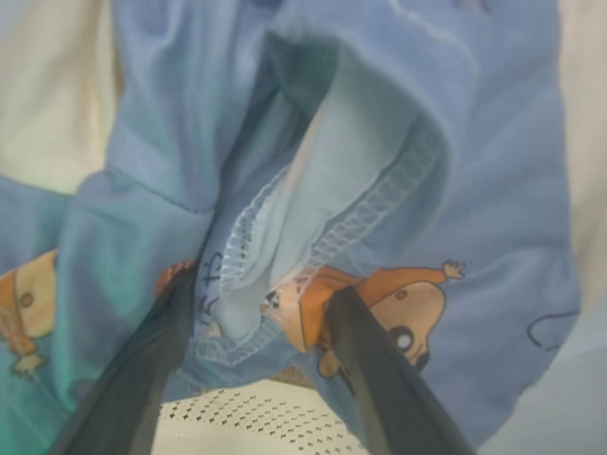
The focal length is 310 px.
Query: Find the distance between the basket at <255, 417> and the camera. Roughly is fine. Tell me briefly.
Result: Its depth is about 26 centimetres.
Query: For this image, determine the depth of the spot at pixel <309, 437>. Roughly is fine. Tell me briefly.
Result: About 26 centimetres from the camera.
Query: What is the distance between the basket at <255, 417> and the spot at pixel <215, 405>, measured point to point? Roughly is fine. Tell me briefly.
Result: 4 centimetres
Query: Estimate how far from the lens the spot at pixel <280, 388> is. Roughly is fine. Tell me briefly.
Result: Depth: 22 centimetres.
